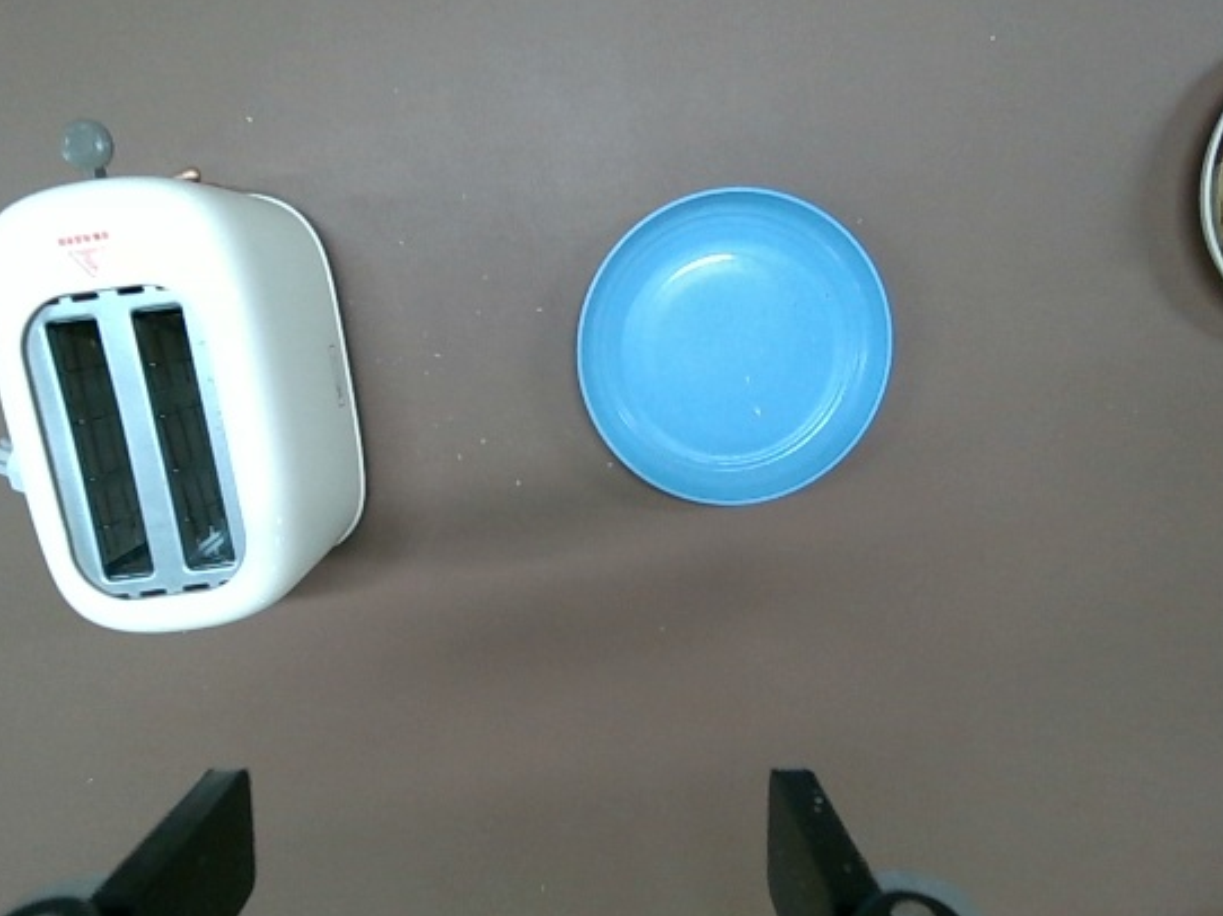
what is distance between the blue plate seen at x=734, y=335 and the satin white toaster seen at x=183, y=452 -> roughly 33.4 cm
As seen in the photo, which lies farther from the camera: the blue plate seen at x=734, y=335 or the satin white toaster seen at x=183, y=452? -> The blue plate, it's more distant.
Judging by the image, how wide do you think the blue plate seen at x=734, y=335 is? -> My estimate is 19.7 cm.
